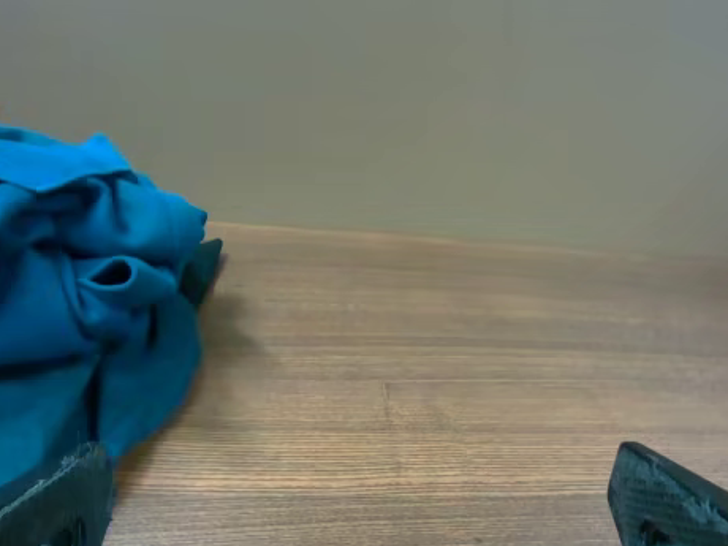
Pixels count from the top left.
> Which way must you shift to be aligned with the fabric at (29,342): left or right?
left
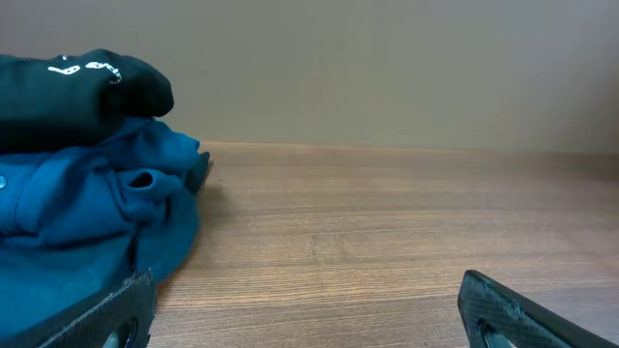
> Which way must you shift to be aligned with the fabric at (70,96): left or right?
left
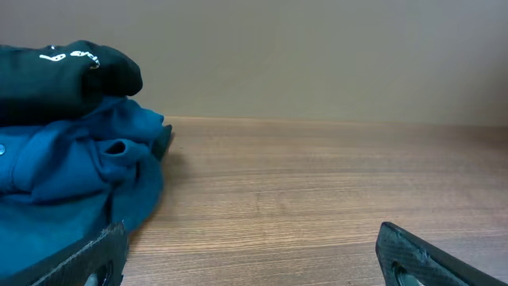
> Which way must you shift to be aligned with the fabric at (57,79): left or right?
left
